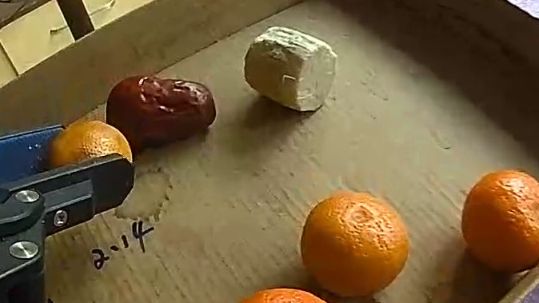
In the picture, would the pale block at (x=292, y=69) be moved right or left to get to the dark red date at (x=161, y=109)? -> left
Assess: is the pale block at (x=292, y=69) narrow enough for a finger spread of 0.8 inches? Reply YES or NO. -> NO
